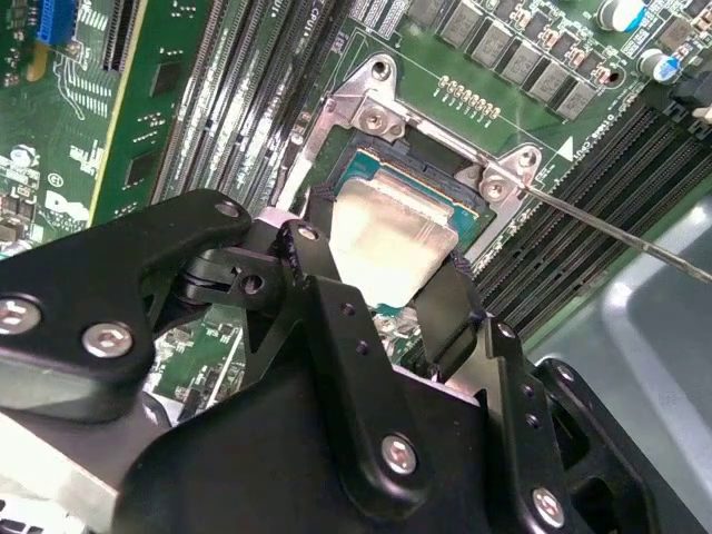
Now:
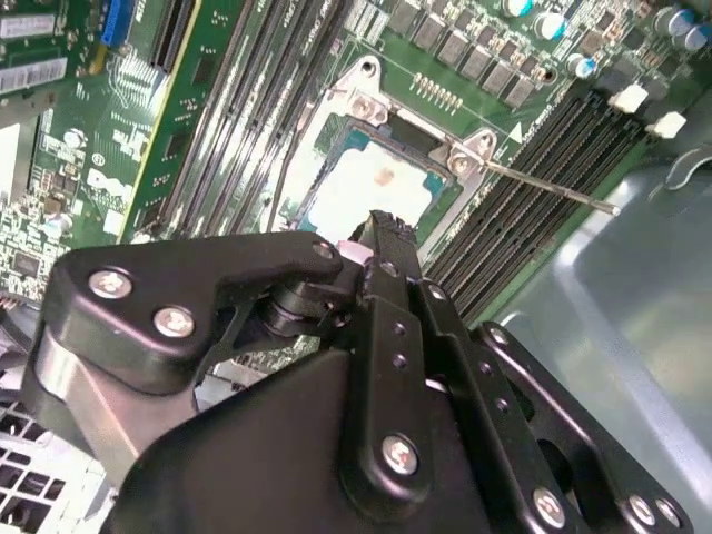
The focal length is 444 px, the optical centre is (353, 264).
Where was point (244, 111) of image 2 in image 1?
[225, 125]
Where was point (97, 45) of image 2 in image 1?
[31, 44]
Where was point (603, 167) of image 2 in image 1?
[675, 191]
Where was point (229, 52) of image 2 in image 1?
[203, 51]
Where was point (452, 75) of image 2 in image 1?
[488, 77]
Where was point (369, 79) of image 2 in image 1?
[382, 83]
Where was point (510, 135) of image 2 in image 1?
[558, 151]
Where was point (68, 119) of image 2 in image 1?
[13, 133]
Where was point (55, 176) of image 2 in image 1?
[6, 199]
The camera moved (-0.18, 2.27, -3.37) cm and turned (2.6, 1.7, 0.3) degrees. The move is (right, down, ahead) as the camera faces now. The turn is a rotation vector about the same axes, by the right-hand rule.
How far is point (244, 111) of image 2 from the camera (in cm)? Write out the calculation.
Match in image 1: (225, 125)
Lens distortion: small
Corrected for the turn = (225, 125) rotated by (-2.6, -1.7, -0.3) degrees = (212, 146)
Parallax in y = 146 − 111 = 35 px
Pixels from centre = 146 − 264 = -118 px
Depth = (focal length × move down − pixels from centre × move ahead) ÷ parallax = (444 × 2.27 − (-118) × (-3.37)) ÷ 35 = (1007.88 − 397.66) ÷ 35 = 610.22 ÷ 35 = 17.4 cm
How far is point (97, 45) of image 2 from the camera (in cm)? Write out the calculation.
Match in image 1: (31, 44)
Lens distortion: small
Corrected for the turn = (31, 44) rotated by (-2.6, -1.7, -0.3) degrees = (17, 66)
Parallax in x = 17 − 97 = -80 px
Pixels from centre = 17 − 353 = -336 px
Depth = (focal length × move right − pixels from centre × move ahead) ÷ parallax = (444 × (-0.18) − (-336) × (-3.37)) ÷ (-80) = (-79.92 − 1132.32) ÷ (-80) = -1212.24 ÷ (-80) = 15.2 cm
